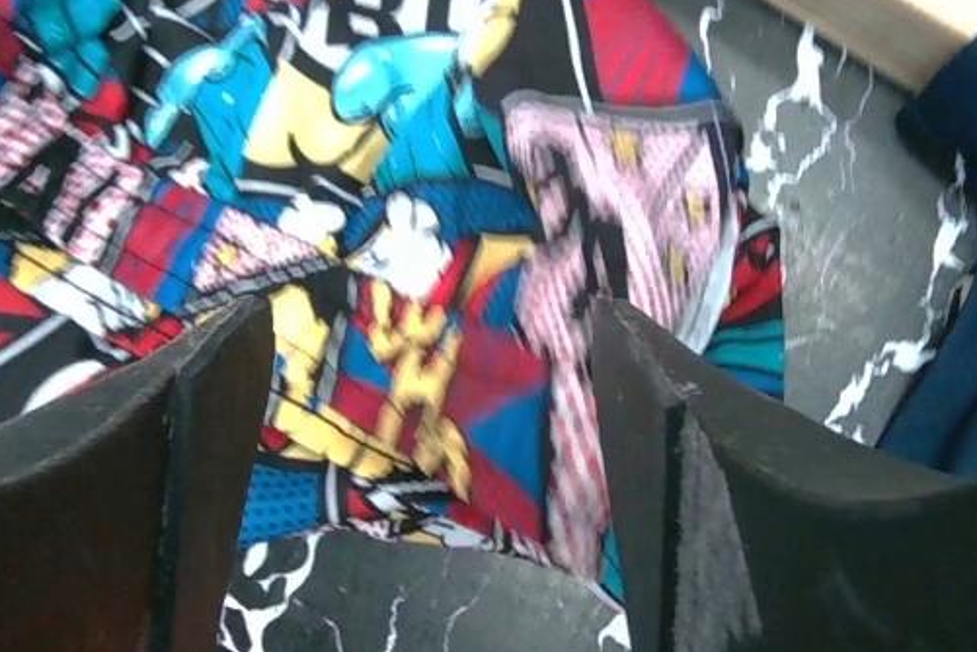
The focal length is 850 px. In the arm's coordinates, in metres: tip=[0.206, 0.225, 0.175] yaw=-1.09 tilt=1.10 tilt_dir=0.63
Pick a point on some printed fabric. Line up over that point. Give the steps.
Printed fabric: pixel (291, 116)
Where the gripper would land: (531, 345)
Offset right in the image ≈ -0.087 m
Offset up in the image ≈ 0.082 m
Image right, in the arm's axes = (cos(yaw), sin(yaw)) = (cos(-1.09), sin(-1.09)) = (0.462, -0.887)
Image up, in the arm's axes = (-sin(yaw), cos(yaw)) = (0.887, 0.462)
Move = offset right × image right + offset up × image up = -0.087 × (0.462, -0.887) + 0.082 × (0.887, 0.462) = (0.033, 0.115) m
Target = tip + move = (0.206, 0.225) + (0.033, 0.115) = (0.239, 0.340) m
Length of the move = √(0.033² + 0.115²) = 0.120 m
Lined up before moving (within 0.02 m)? 0.120 ≥ 0.02, so no
